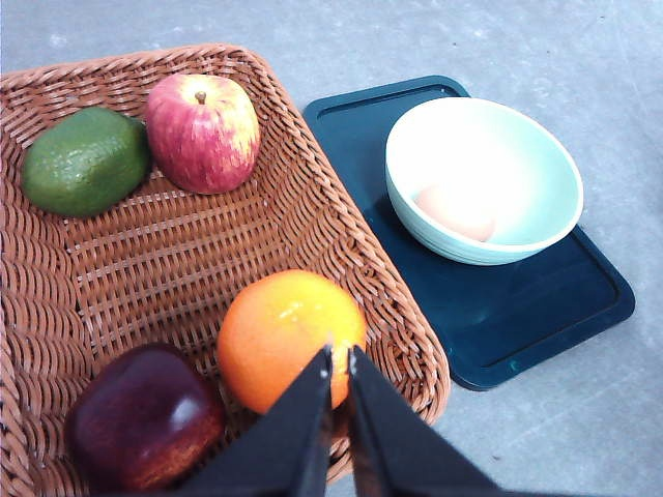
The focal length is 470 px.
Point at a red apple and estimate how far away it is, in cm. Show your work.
Location: (201, 119)
Edge pixels: (200, 193), (204, 75)
Size in pixels = √((204 − 200)² + (193 − 75)²) = 118 px
Physical size ≈ 7.6 cm
Distance from the camera = focal length × physical size ÷ size in pixels = 470 × 7.6 ÷ 118 = 30.3 cm
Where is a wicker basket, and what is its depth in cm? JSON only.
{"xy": [152, 269], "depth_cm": 29.9}
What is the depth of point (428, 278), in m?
0.34
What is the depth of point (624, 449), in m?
0.29
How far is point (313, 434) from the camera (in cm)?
8.4
